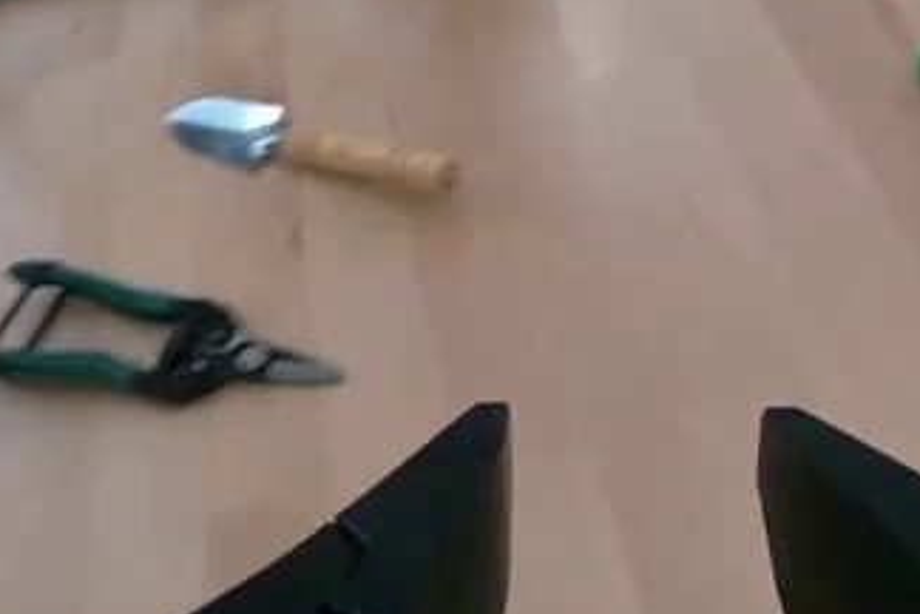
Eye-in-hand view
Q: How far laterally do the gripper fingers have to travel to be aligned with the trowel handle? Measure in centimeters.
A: left 10.5 cm
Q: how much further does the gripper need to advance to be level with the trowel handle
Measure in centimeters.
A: 30.3 cm
